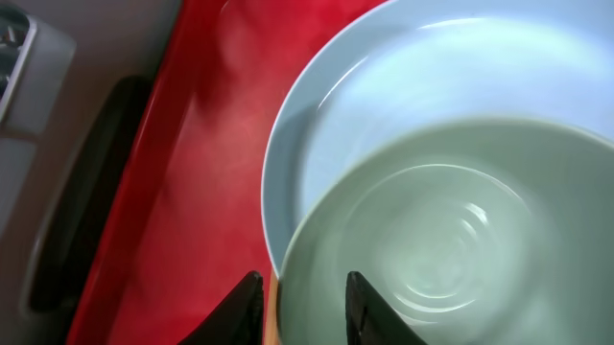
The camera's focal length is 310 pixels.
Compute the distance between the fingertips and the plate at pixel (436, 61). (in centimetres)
11.7 centimeters
